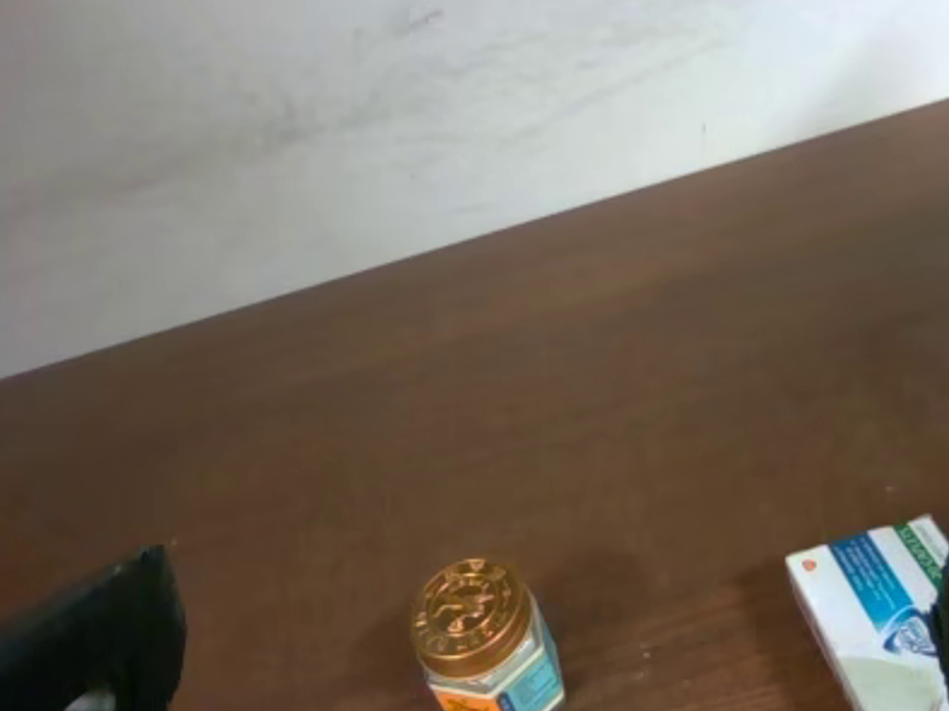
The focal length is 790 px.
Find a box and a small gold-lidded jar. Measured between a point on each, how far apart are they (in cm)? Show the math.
Box: at (865, 579), depth: about 24.5 cm
Small gold-lidded jar: at (485, 649), depth: about 23.4 cm
Offset across the image: about 12.0 cm
Depth offset = 24.5 - 23.4 = 1.1 cm
Total distance = sqrt(offset across the image^2 + depth offset^2) = sqrt(12.0^2 + 1.1^2) = 12.1 cm
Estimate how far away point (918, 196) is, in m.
0.499
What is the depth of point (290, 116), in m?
0.572
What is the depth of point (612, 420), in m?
0.390
